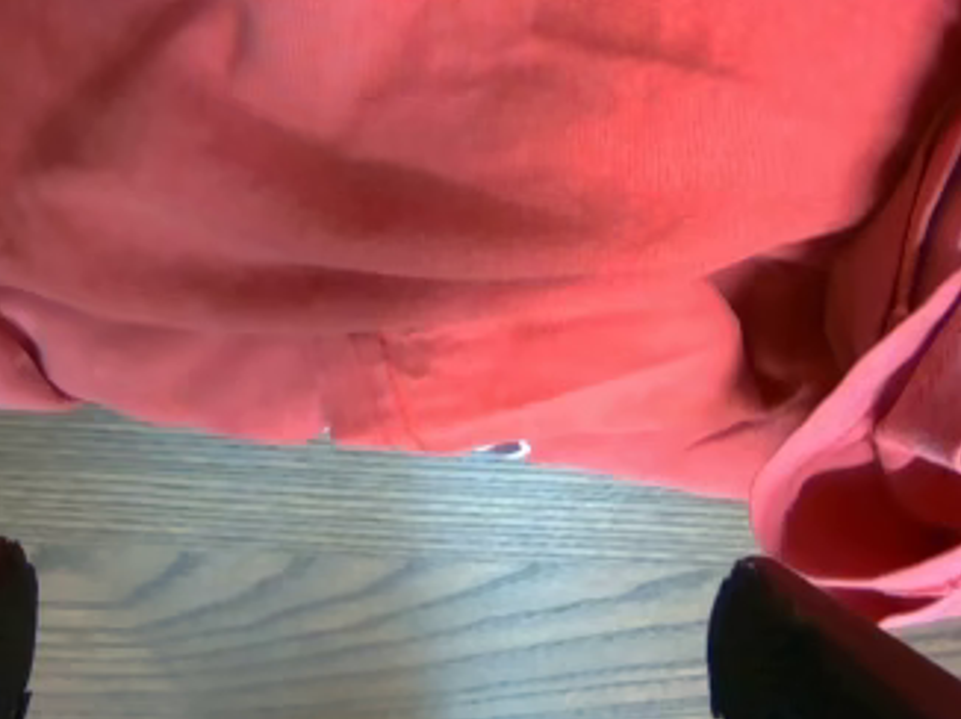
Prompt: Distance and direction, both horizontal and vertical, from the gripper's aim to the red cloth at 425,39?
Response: 0.9 cm to the right; 3.1 cm up

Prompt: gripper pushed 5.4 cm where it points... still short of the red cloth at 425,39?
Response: yes

